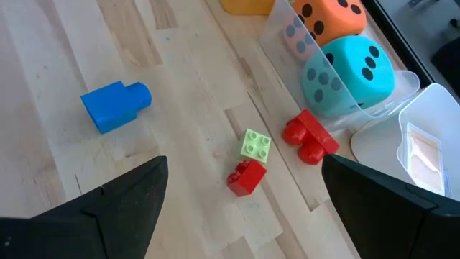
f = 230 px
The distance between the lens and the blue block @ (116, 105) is 0.216 m.
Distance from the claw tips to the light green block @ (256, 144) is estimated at 0.156 m.
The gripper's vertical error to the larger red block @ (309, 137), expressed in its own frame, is 0.055 m down.
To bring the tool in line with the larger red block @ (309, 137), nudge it right.
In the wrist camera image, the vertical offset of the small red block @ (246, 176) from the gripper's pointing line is 0.071 m down.
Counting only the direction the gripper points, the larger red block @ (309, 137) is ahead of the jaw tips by 0.168 m.
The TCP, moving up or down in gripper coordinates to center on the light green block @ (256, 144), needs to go 0.054 m down.
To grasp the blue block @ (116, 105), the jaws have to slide left.
